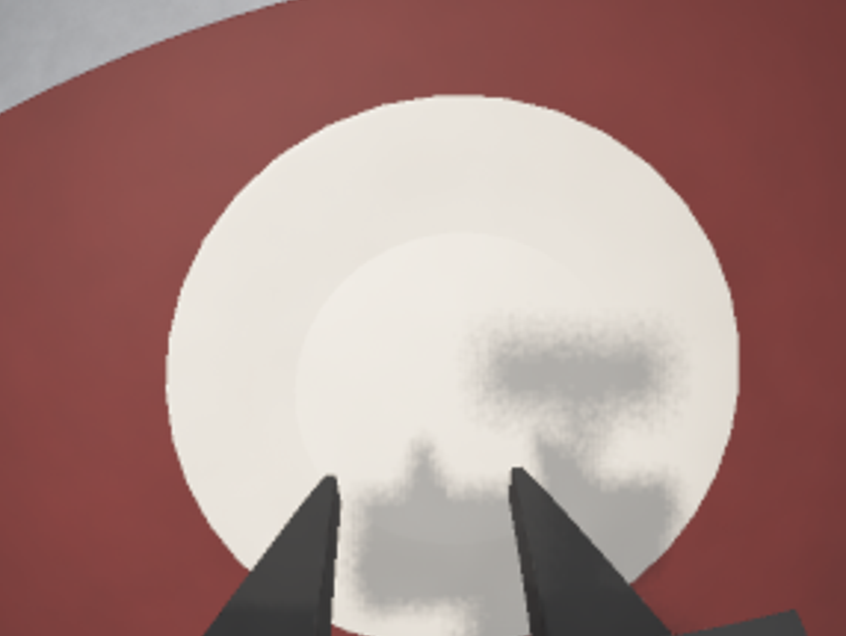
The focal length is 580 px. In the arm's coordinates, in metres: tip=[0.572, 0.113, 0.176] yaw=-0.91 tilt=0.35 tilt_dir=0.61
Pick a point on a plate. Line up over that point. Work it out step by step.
Plate: at (454, 356)
Where the gripper would land: (414, 374)
Gap right in the picture ≈ 0.016 m
Gap up in the picture ≈ 0.006 m
Picture right, in the arm's axes = (cos(yaw), sin(yaw)) = (cos(-0.91), sin(-0.91)) = (0.614, -0.790)
Picture up, in the arm's axes = (-sin(yaw), cos(yaw)) = (0.790, 0.614)
Move = gap right × picture right + gap up × picture up = 0.016 × (0.614, -0.790) + 0.006 × (0.790, 0.614) = (0.015, -0.009) m
Goal = tip + move = (0.572, 0.113) + (0.015, -0.009) = (0.587, 0.104) m
Distance to move = √(0.015² + (-0.009)²) = 0.017 m
Lined up before moving (within 0.02 m)? 0.017 < 0.02, so yes
